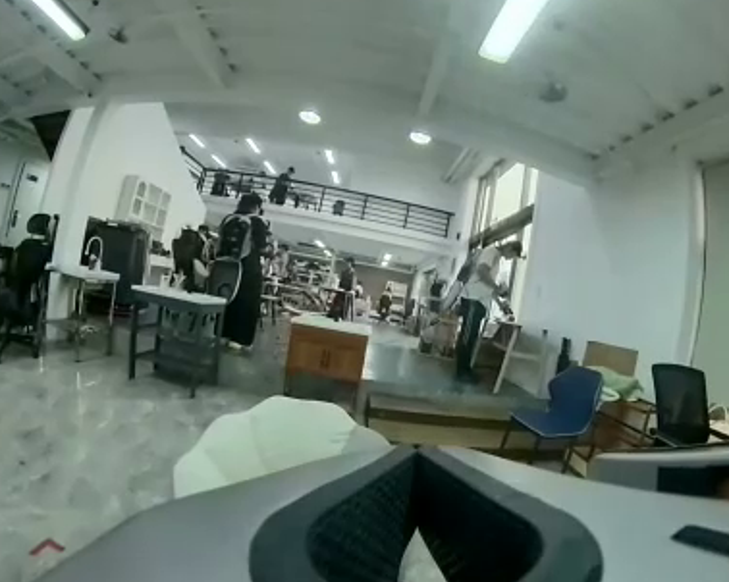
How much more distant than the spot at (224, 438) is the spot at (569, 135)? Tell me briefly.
1.1m more distance.
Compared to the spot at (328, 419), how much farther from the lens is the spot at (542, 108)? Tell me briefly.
Just about 0.7m.
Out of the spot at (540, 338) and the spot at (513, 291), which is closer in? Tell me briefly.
The spot at (540, 338) is nearer the lens.
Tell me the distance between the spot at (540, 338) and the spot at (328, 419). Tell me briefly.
roughly 2.7m
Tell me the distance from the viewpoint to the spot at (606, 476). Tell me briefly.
Somewhere near 0.1m.
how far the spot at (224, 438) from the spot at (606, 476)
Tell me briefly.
I'd say 1.2m.
